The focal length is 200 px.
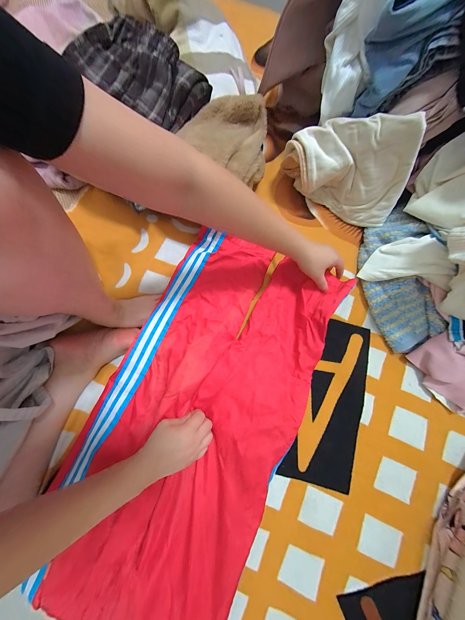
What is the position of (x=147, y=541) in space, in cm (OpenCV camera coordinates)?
(-13.9, 37.8, 32.0)

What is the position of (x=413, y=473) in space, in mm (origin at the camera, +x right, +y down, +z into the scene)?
(341, 306, 368)

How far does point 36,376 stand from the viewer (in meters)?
0.37

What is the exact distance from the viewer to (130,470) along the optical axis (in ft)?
0.93

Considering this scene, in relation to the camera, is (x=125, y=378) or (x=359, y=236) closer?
(x=125, y=378)

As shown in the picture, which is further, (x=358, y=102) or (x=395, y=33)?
(x=358, y=102)

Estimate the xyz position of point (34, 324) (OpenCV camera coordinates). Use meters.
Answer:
(-0.283, 0.020, 0.280)

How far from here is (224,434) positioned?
0.36 metres

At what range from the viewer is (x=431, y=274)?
13.94 inches

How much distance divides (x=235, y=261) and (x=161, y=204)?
22.8cm

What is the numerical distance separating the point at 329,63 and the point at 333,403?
0.65m

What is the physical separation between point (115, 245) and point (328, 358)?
550 mm

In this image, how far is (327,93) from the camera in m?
0.37

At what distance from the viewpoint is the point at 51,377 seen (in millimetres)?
390

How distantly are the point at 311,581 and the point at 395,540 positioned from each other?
0.16m

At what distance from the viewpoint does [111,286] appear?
46.6 cm

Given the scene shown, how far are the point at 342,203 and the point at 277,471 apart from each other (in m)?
0.59

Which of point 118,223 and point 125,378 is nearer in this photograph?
point 125,378

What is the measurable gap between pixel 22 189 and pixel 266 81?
57.7cm

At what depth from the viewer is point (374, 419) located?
1.279 ft

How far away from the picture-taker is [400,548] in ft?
1.13
